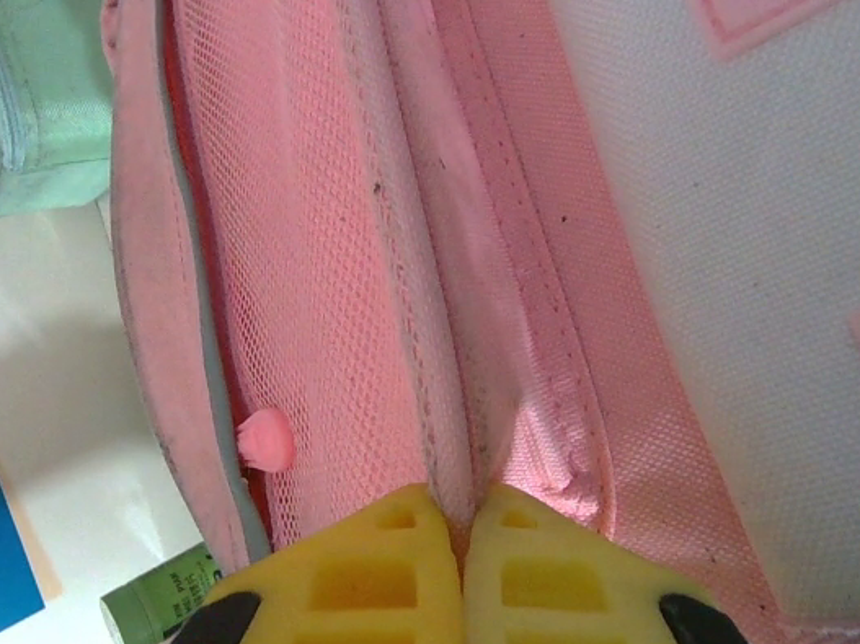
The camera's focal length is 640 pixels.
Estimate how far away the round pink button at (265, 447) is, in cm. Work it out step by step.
True span: about 1.3 cm
Edges: (260, 409), (269, 472)
Span in pixels = sqrt((269 - 260)^2 + (472 - 409)^2) = 64 px
Depth = focal length * true span / span in pixels = 640 * 1.3 / 64 = 13.0 cm
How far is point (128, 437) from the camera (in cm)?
62.0
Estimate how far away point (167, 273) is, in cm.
15.7
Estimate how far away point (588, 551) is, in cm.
7.2
